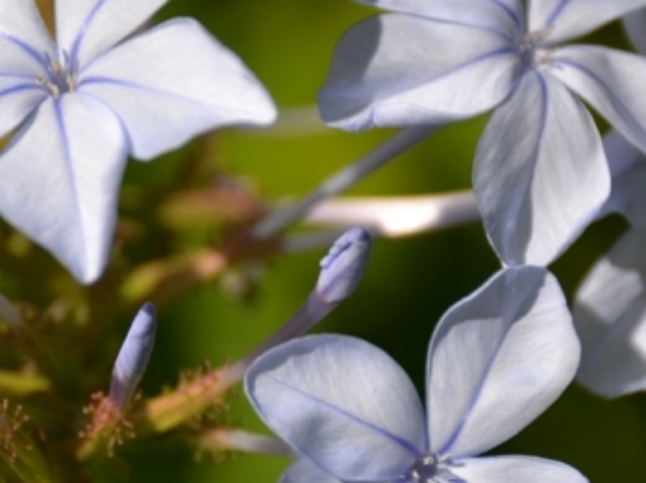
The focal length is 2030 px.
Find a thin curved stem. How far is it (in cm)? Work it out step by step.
Location: (341, 180)
Endpoints: (252, 235), (439, 126)
Size in the image = √((439 - 252)² + (235 - 126)²) = 216 px
Real size ≈ 1.6 cm
Depth = focal length · real size / size in the image = 2030 · 1.6 / 216 = 15.0 cm
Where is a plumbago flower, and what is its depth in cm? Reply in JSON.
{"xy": [37, 69], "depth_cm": 13.1}
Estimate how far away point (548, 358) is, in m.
0.13
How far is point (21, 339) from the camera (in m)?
0.15
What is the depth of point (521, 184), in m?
0.13
